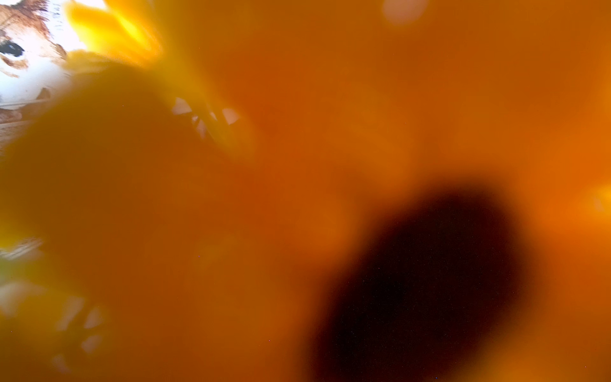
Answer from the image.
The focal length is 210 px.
lens-to-pixel x=303, y=305 distance	5 centimeters
distance camera to pixel x=274, y=340	4 centimeters
camera-to-pixel x=285, y=356 distance	5 centimeters
pixel x=324, y=322 distance to camera	5 centimeters
